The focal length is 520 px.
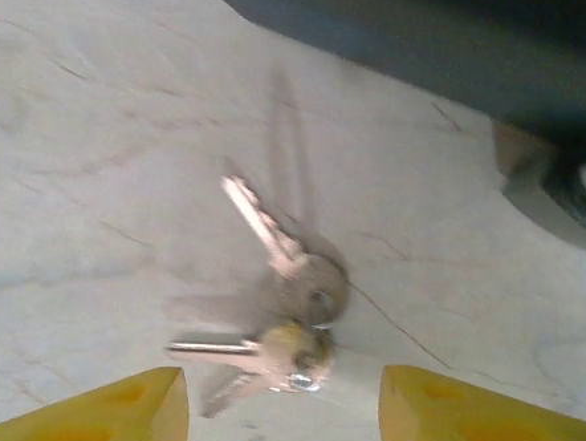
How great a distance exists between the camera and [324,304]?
0.12 metres

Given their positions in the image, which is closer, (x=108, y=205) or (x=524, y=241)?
(x=524, y=241)

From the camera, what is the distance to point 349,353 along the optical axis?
0.12 metres

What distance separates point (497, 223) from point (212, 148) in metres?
0.07

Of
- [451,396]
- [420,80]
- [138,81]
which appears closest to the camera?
[451,396]

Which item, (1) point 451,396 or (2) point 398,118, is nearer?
(1) point 451,396

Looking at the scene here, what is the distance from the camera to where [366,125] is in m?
0.11

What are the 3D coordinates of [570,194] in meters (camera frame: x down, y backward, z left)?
(-0.004, -0.075, -0.039)

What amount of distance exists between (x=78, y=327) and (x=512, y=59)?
0.433 feet

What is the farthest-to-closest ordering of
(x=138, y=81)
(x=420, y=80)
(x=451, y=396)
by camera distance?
(x=138, y=81)
(x=420, y=80)
(x=451, y=396)

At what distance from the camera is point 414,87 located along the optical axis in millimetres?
108

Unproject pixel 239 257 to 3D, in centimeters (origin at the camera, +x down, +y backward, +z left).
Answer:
(0.9, -12.4, 1.3)

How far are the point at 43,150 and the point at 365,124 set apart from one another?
0.08m

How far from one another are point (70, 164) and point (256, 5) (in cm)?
6.5

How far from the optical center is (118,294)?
13.4 centimetres

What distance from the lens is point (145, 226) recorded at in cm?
12.9

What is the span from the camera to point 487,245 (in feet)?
0.36

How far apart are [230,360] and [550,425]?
0.253ft

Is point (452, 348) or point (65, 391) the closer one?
point (452, 348)

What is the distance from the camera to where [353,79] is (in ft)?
0.36

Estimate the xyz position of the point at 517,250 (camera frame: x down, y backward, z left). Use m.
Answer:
(0.006, -0.108, -0.046)

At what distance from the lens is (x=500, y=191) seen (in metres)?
0.11

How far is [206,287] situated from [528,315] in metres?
0.07
